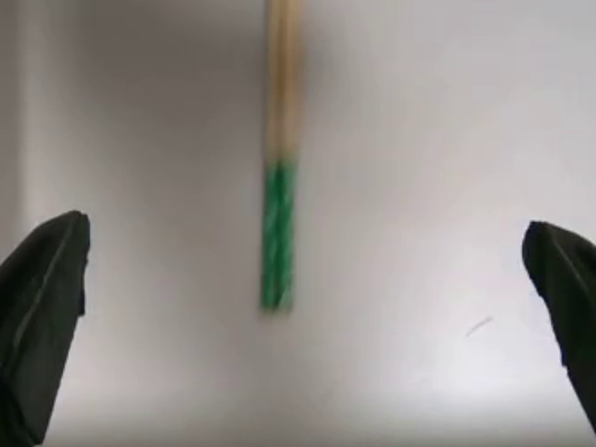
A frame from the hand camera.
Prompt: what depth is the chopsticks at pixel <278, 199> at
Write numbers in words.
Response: eleven inches

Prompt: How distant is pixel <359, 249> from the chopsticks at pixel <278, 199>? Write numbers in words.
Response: two inches

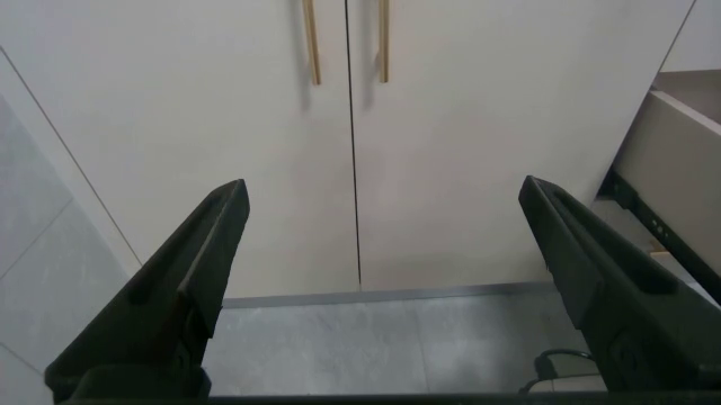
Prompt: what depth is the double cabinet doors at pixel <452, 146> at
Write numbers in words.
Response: twenty-one inches

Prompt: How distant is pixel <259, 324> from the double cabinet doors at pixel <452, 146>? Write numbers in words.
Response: twenty-three inches

